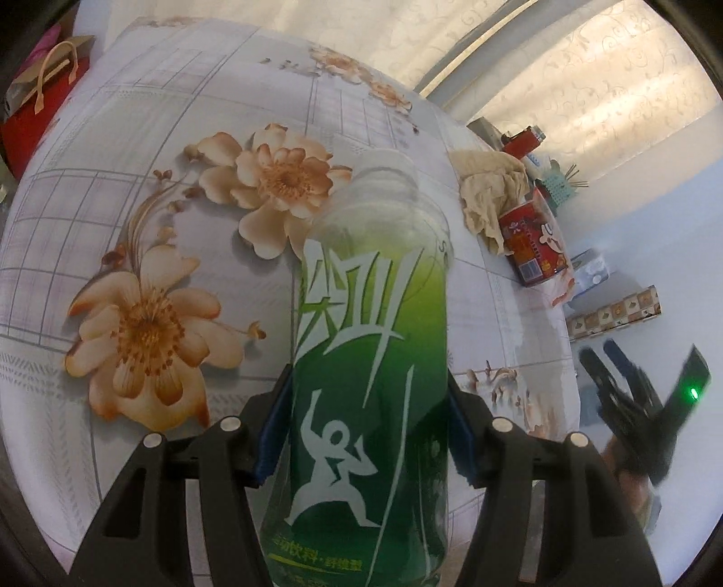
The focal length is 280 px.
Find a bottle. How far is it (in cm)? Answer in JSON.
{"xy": [357, 510], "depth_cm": 6.4}
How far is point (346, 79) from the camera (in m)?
0.270
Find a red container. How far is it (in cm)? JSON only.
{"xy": [528, 235], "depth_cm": 27.2}
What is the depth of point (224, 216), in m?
0.137
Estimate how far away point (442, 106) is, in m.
0.833
